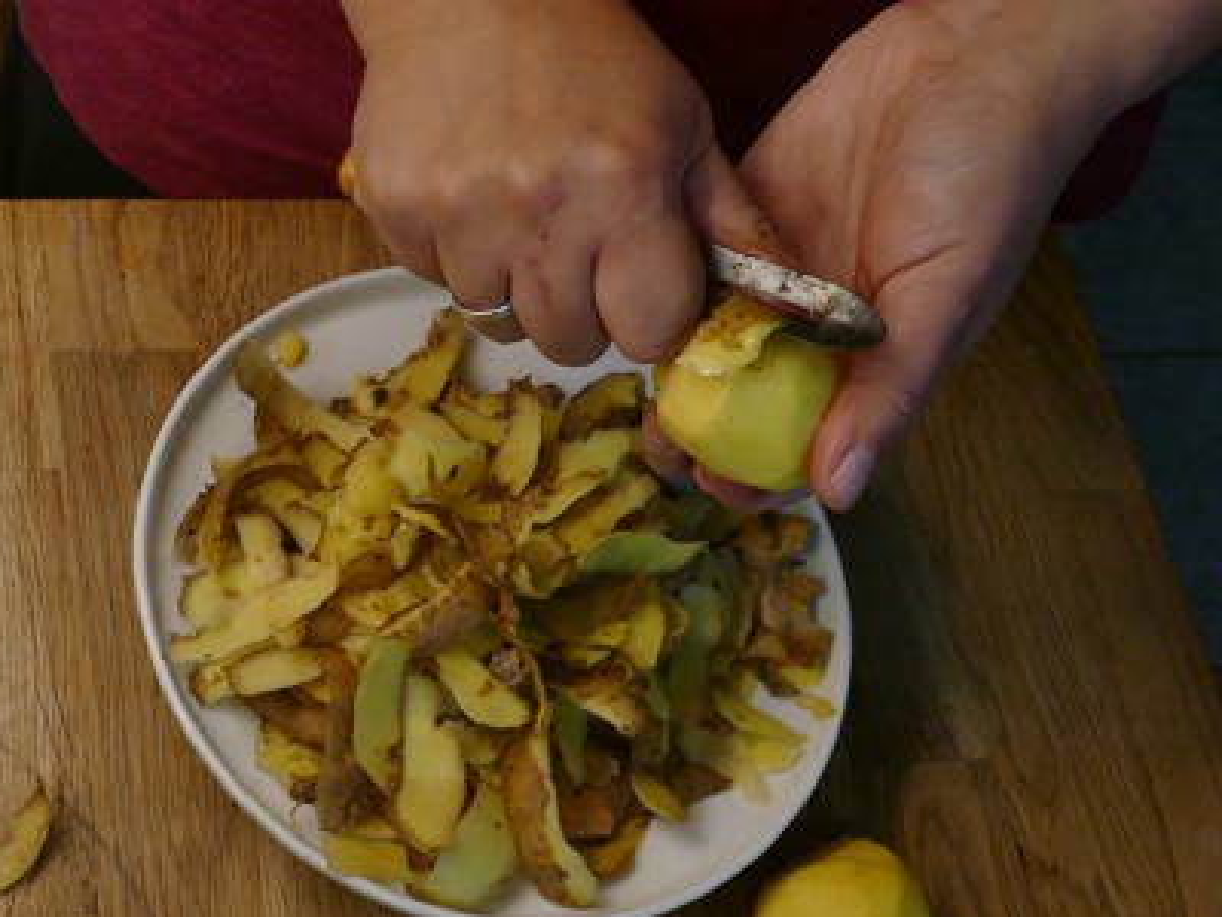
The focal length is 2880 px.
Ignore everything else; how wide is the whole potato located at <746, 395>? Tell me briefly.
The width of the whole potato located at <746, 395> is 2.3 inches.

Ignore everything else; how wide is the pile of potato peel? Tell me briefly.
The width of the pile of potato peel is 8.7 inches.

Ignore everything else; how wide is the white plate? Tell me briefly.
The width of the white plate is 10.1 inches.

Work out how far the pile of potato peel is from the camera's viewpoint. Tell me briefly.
In camera coordinates, the pile of potato peel has a depth of 37.8 inches.

